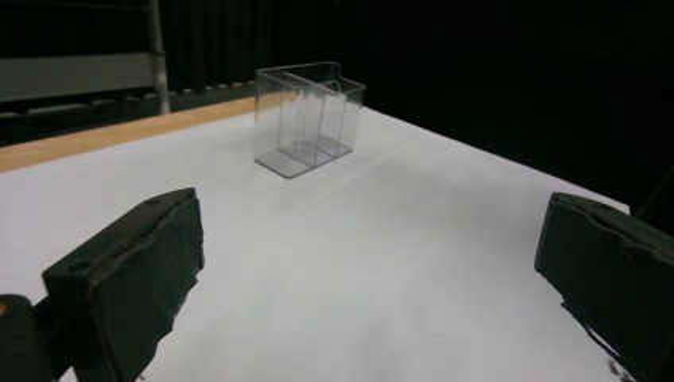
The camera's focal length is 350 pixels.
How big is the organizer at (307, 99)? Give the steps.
Actual size ~ 12.7 cm
Opposite edges: (309, 64), (309, 169)
Apparent size = 169 - 64 = 105 px
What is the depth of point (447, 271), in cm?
29.1
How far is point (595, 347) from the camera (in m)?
0.247
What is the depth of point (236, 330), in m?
0.214
